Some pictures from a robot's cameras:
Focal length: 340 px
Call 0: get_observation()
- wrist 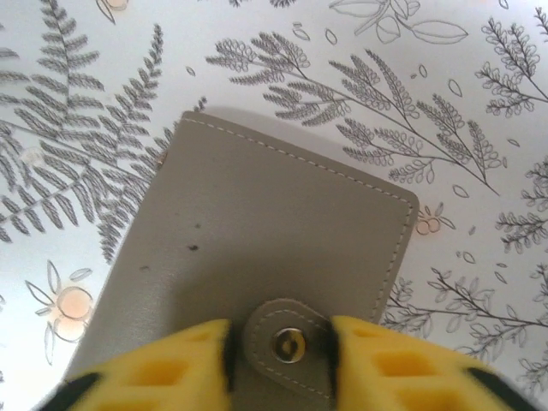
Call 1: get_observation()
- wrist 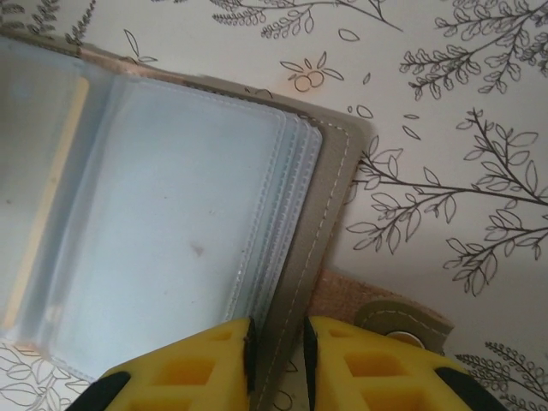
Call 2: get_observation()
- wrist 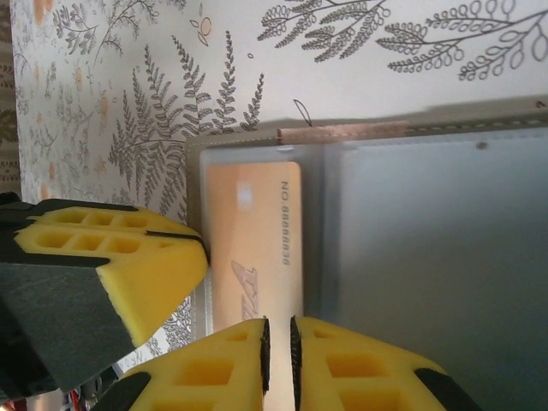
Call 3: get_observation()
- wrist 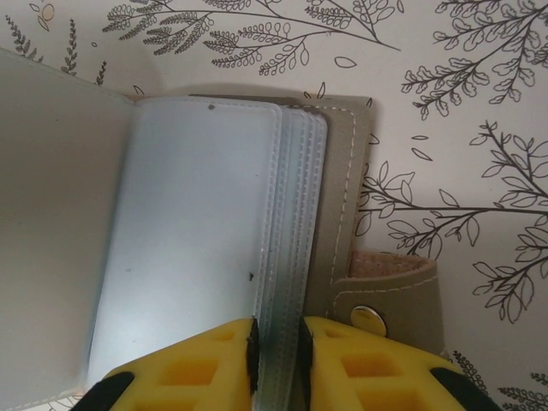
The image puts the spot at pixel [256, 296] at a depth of 9 centimetres.
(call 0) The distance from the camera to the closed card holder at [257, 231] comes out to 10 centimetres.
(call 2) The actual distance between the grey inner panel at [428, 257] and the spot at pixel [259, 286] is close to 6 centimetres.
